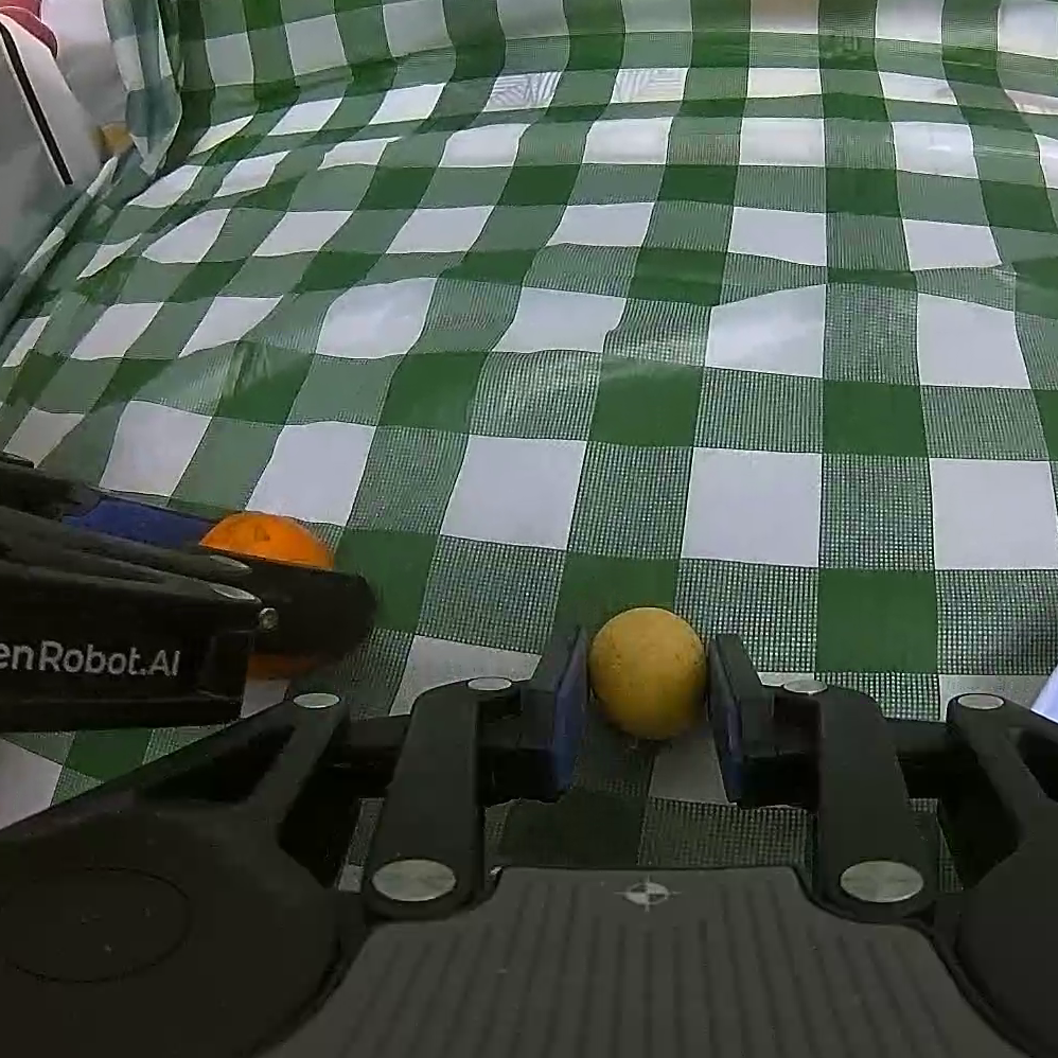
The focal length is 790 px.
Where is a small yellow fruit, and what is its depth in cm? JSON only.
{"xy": [647, 655], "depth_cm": 13.7}
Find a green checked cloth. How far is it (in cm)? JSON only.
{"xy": [835, 211], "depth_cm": 26.6}
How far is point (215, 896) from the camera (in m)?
0.049
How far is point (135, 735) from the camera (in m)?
0.158
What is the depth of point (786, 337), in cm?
22.2
